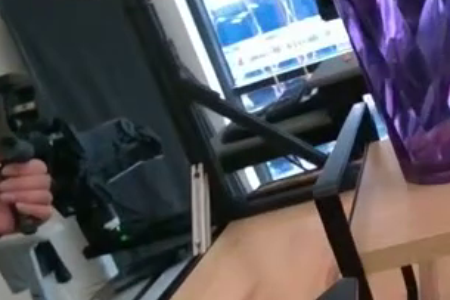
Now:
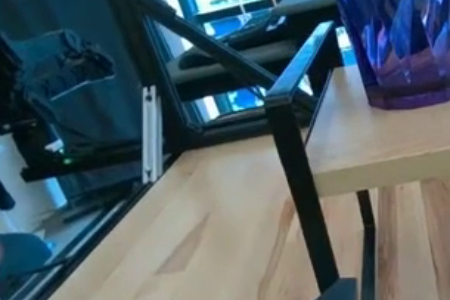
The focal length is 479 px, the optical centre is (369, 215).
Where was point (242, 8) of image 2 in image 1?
[276, 78]
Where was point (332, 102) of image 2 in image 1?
[371, 178]
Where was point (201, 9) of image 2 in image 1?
[238, 82]
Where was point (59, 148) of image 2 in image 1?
[116, 226]
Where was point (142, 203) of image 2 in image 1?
[193, 275]
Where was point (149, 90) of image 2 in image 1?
[197, 168]
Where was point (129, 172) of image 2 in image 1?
[175, 240]
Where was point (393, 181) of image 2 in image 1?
[434, 254]
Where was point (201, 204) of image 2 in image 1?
[249, 273]
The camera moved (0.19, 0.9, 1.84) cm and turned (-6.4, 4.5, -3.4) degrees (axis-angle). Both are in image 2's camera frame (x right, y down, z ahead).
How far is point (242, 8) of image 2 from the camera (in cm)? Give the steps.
In image 1: (276, 78)
Lens distortion: small
Corrected for the turn = (276, 78) rotated by (6.4, -4.5, 3.4) degrees = (242, 8)
Shift in x = 242 - 242 = 0 px, too small to triangulate
Estimated depth ≈ 370.8 cm
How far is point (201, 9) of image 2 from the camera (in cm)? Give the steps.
In image 1: (238, 82)
Lens distortion: small
Corrected for the turn = (238, 82) rotated by (6.4, -4.5, 3.4) degrees = (201, 9)
Shift in x = 201 - 201 = 0 px, too small to triangulate
Estimated depth ≈ 371.9 cm
